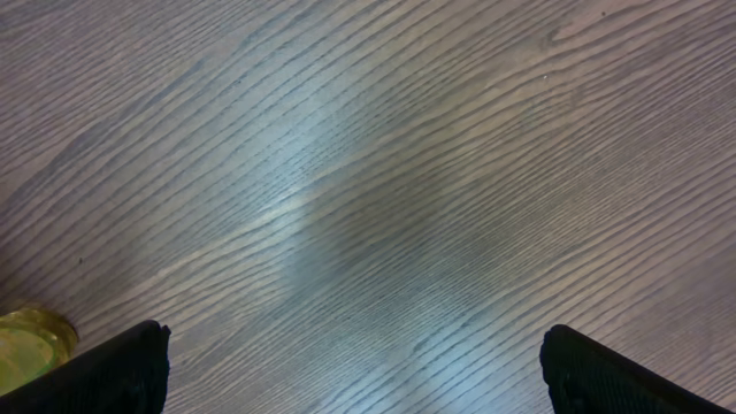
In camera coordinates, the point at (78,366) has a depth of 0.07 m.
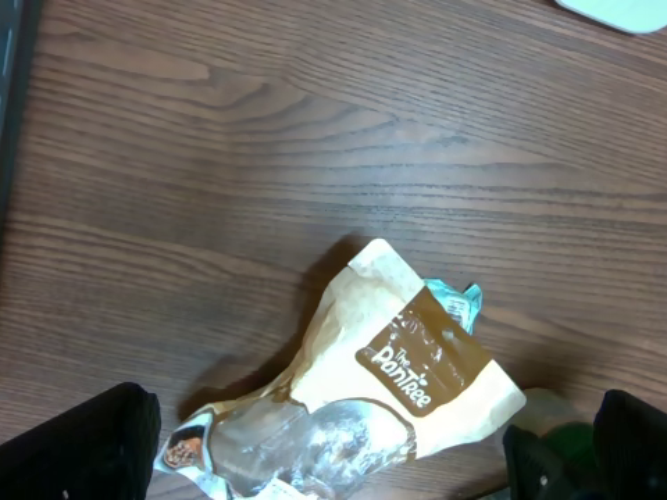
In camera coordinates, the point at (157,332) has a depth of 0.33 m.
